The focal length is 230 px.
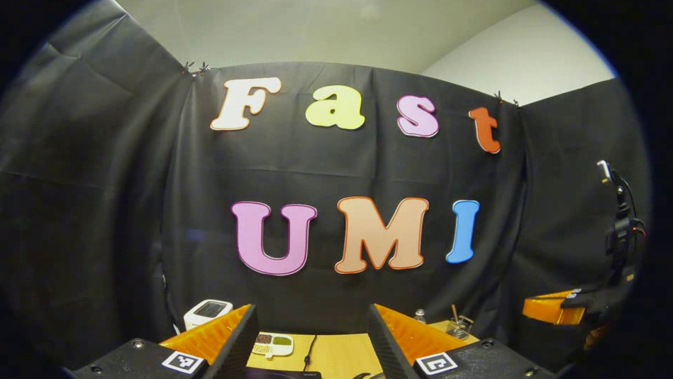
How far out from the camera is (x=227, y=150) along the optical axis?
2.485 feet

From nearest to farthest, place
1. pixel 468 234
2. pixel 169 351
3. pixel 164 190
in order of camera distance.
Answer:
pixel 169 351 < pixel 164 190 < pixel 468 234

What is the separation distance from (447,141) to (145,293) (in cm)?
137.1

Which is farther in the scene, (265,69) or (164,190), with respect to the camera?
(265,69)

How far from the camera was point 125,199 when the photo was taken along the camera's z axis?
19.89 inches

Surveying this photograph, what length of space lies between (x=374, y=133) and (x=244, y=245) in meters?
0.660

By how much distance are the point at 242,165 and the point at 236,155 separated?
5.1 centimetres

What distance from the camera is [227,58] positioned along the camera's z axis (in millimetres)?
1708

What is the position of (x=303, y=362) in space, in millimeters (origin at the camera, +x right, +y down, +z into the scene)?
(-88, 625, 520)

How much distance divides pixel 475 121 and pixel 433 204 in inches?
20.56

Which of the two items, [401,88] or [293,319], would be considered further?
[401,88]

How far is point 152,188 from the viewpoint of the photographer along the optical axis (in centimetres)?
64.3

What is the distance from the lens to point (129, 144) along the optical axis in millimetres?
514

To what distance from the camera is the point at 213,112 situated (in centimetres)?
77.9

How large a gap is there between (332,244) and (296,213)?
0.570 feet

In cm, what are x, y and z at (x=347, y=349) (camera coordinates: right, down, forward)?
(5.8, 64.1, 61.8)

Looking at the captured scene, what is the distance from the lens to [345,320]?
2.388ft

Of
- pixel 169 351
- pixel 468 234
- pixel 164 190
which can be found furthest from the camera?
pixel 468 234

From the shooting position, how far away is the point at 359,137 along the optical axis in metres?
0.813

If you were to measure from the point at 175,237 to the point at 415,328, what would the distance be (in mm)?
892

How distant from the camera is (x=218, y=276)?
0.693 meters

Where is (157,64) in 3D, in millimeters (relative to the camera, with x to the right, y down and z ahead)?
(-731, -635, 592)

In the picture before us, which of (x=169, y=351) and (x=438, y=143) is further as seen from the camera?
(x=438, y=143)
